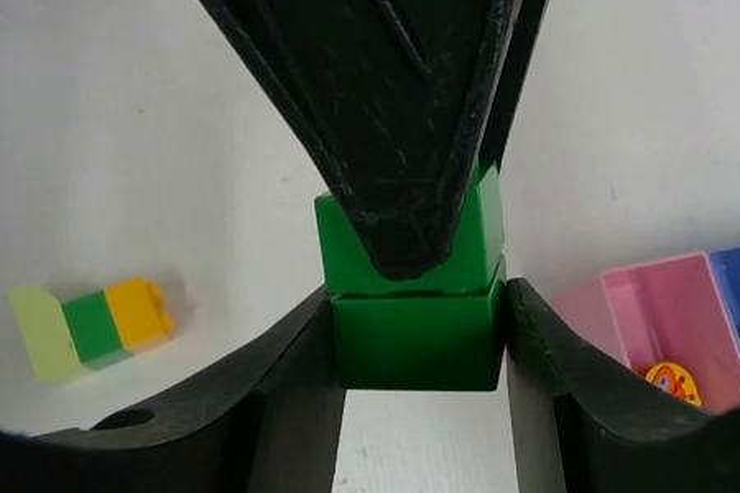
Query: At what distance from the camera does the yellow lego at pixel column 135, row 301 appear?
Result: 0.323 metres
